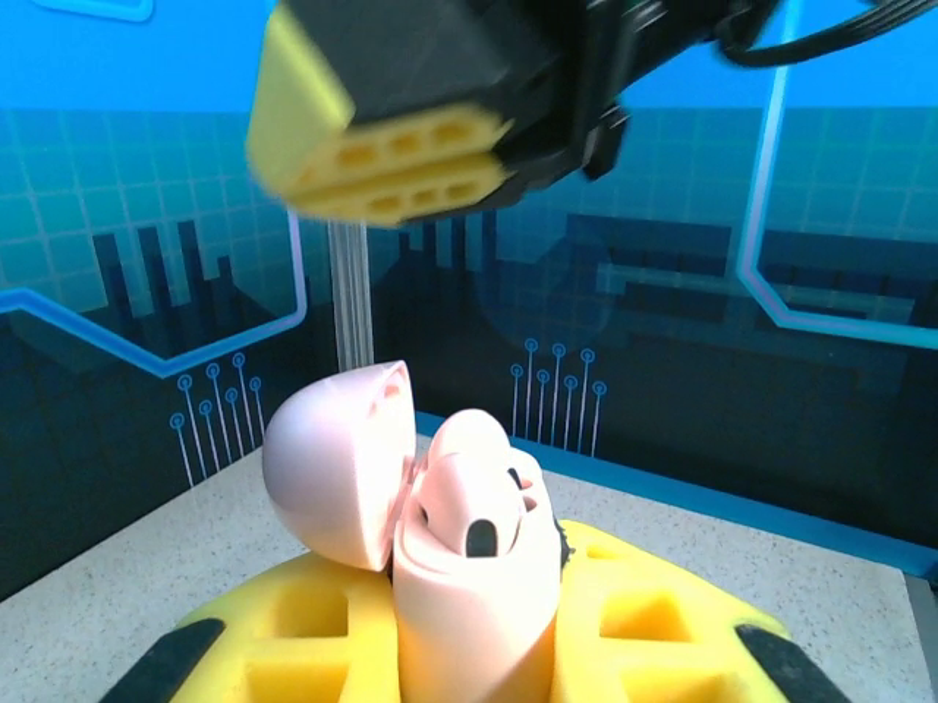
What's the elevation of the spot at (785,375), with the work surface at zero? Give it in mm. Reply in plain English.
The spot at (785,375) is 151 mm above the work surface.
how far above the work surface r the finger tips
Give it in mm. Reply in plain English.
To bring its tips level with the work surface, the hand must descend 315 mm.
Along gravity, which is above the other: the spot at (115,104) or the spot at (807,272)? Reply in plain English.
Of the spot at (115,104) and the spot at (807,272), the spot at (115,104) is higher.
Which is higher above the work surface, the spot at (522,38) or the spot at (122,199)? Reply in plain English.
Of the spot at (522,38) and the spot at (122,199), the spot at (522,38) is higher.
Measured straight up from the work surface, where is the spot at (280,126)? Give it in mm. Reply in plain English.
The spot at (280,126) is 382 mm above the work surface.
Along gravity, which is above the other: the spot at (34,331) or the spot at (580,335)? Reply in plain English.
The one that's higher is the spot at (34,331).
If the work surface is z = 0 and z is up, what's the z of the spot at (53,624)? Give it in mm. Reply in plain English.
Measured up from the work surface, the spot at (53,624) is at 0 mm.
